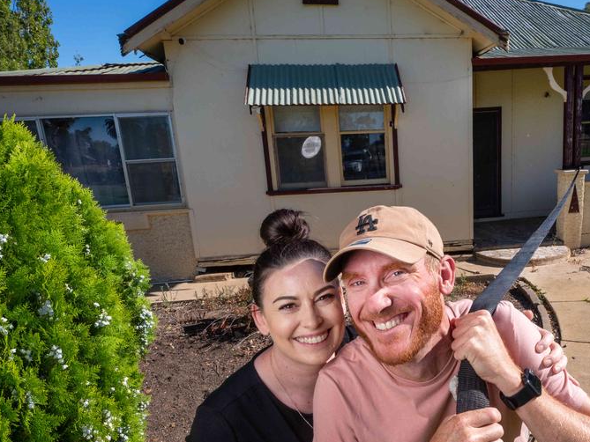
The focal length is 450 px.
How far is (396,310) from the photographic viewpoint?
1342 mm

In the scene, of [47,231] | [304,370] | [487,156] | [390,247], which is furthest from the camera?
[487,156]

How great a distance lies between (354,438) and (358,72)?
7.38 meters

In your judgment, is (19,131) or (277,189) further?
(277,189)

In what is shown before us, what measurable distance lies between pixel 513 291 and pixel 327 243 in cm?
356

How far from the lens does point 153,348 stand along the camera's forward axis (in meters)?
5.62

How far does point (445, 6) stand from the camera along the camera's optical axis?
24.5 ft

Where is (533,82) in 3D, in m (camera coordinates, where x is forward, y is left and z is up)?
(9.68, -5.59, 3.28)

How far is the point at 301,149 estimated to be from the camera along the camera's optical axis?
28.1 ft

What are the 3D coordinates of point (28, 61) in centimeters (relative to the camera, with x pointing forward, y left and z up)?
(2637, 1251, 776)

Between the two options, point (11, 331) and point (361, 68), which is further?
point (361, 68)

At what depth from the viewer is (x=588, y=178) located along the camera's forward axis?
32.5ft

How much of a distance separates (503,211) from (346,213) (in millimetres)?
4476

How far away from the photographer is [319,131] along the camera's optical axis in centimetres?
849

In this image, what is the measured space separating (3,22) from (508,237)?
82.2 ft

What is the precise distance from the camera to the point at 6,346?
1747mm

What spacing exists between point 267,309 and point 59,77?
25.8 ft

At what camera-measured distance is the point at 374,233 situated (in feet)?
4.71

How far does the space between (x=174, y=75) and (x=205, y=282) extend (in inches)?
141

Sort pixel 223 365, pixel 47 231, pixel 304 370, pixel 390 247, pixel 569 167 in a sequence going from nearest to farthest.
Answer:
pixel 390 247 < pixel 304 370 < pixel 47 231 < pixel 223 365 < pixel 569 167

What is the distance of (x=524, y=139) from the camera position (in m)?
9.93

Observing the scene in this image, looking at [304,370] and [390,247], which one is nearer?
[390,247]

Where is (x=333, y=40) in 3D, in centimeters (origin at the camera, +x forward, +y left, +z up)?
(811, -78, 316)
